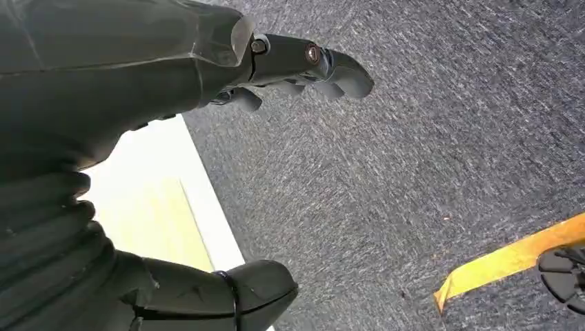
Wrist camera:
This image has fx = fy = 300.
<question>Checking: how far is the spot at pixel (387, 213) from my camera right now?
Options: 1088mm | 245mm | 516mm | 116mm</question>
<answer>516mm</answer>
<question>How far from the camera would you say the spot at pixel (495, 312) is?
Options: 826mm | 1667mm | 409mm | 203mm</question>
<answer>409mm</answer>
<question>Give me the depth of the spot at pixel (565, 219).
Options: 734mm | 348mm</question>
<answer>348mm</answer>
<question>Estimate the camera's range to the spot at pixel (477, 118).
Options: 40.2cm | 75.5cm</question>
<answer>40.2cm</answer>
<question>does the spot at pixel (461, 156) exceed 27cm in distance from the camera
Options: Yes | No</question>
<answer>Yes</answer>
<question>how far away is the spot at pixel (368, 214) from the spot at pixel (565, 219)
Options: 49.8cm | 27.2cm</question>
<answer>27.2cm</answer>
